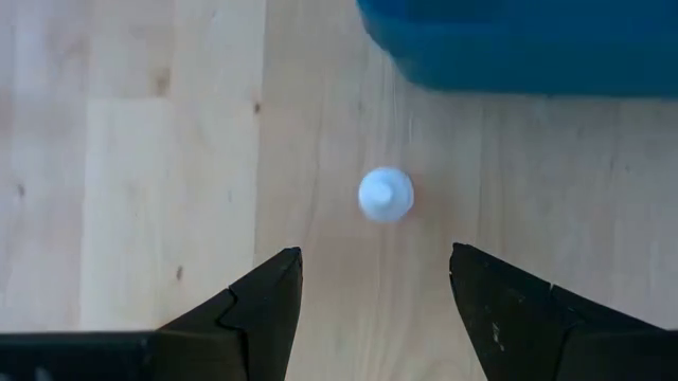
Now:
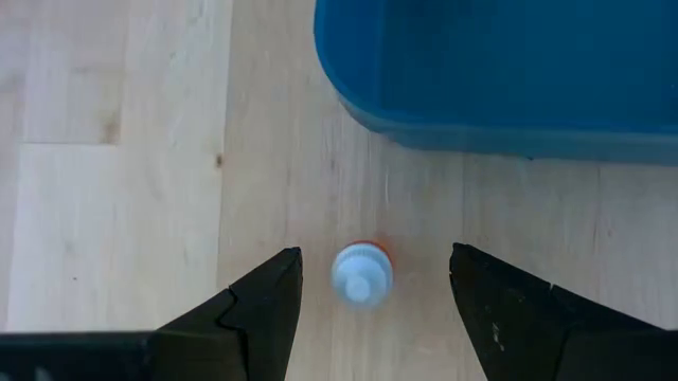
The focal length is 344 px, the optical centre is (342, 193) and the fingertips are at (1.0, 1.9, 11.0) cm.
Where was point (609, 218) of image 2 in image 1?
[626, 155]
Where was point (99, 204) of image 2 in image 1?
[153, 152]
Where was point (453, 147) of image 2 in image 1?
[474, 83]
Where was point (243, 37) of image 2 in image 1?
out of view
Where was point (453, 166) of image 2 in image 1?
[474, 107]
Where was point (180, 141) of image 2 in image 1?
[222, 92]
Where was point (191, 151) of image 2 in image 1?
[232, 101]
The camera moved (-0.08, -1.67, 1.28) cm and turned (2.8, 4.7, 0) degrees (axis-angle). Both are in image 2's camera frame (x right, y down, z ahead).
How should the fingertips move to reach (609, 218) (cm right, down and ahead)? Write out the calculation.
In image 1: (626, 155)
Lens distortion: small
Corrected for the turn = (626, 155) rotated by (-2.8, -4.7, 0) degrees = (580, 174)
Disparity in y = 174 - 218 = -44 px
Pixels from centre = 174 - 193 = -19 px
Depth = (focal length * move down - pixels from centre * move ahead) / disparity = (344 * (-1.67) - (-19) * 1.28) / (-44) = (-574.48 - (-24.32)) / (-44) = -550.16 / (-44) = 12.5 cm
Right of the camera: about 9.9 cm
Down from the camera: about 0.9 cm
From the fingertips = (right, down, depth) - fingertips = (9.9, 0.9, 12.5) - (1.0, 1.9, 11.0) = (8.9, -1.0, 1.5) cm
If I closed now, would that point be between the fingertips? no
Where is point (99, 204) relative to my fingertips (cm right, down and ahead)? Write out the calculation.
In image 1: (153, 152)
Lens distortion: small
Corrected for the turn = (153, 152) rotated by (-2.8, -4.7, 0) degrees = (115, 167)
Disparity in y = 167 - 204 = -37 px
Pixels from centre = 167 - 193 = -26 px
Depth = (focal length * move down - pixels from centre * move ahead) / disparity = (344 * (-1.67) - (-26) * 1.28) / (-37) = (-574.48 - (-33.28)) / (-37) = -541.2 / (-37) = 14.6 cm
Right of the camera = (x - centre x) * depth / focal length = (99 - 342) * 14.6 / 344 = -10.3 cm
Down from the camera = (y - centre y) * depth / focal length = (204 - 193) * 14.6 / 344 = 0.5 cm
From the fingertips = (right, down, depth) - fingertips = (-10.3, 0.5, 14.6) - (1.0, 1.9, 11.0) = (-11.3, -1.4, 3.6) cm
If I closed now, would that point be between the fingertips? no
